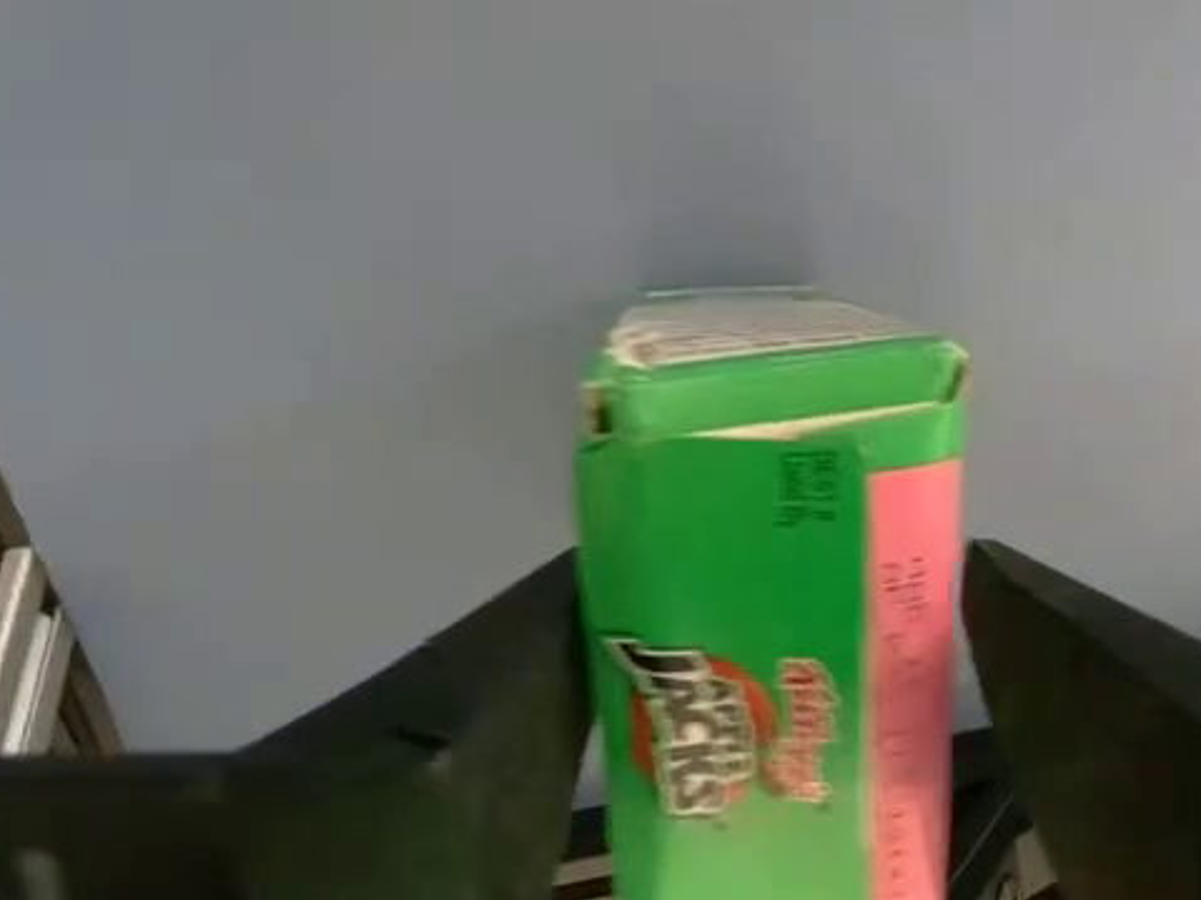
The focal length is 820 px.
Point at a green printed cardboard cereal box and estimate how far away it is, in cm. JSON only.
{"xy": [770, 590], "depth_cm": 8.8}
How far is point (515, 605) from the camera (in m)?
0.085
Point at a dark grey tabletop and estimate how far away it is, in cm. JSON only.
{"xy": [307, 251], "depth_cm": 20.2}
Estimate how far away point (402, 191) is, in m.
0.198
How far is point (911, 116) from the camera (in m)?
0.189
